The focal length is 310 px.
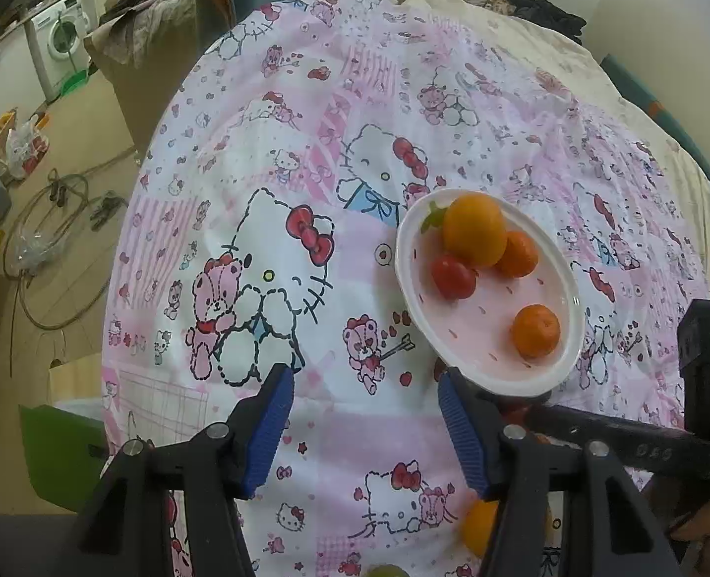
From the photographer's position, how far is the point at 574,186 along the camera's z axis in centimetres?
34.7

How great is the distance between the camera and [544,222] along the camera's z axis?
0.31 metres

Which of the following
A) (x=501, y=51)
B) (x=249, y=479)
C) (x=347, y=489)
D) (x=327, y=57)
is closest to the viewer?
(x=249, y=479)

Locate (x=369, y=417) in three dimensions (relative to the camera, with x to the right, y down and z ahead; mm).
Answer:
(9, 82, 183)

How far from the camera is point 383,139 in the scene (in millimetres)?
299

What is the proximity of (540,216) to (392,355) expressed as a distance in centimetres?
25.7

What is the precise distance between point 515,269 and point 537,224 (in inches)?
2.99

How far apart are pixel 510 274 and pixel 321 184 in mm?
189

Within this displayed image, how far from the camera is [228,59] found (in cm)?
25.5

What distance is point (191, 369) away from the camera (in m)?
0.17

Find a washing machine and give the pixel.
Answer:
[61, 31]

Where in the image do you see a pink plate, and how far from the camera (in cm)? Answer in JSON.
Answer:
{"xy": [462, 333], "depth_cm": 23.1}

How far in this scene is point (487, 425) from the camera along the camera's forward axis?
7.7 centimetres

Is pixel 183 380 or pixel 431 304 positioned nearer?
pixel 183 380

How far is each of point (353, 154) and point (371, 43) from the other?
0.929 feet

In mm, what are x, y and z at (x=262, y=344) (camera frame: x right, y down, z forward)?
(-57, 34, 178)

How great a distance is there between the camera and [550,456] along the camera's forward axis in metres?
0.06

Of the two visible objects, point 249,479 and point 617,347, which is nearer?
point 249,479

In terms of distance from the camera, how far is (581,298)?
0.851 feet
